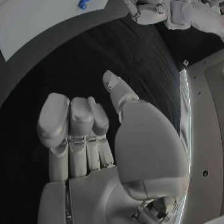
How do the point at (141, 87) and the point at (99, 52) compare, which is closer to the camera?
It's the point at (99, 52).
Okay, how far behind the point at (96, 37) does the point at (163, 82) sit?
I'd say 69 cm.
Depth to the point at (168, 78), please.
Roughly 170 cm.
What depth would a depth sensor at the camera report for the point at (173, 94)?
Its depth is about 171 cm.
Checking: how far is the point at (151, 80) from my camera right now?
That's 124 cm.
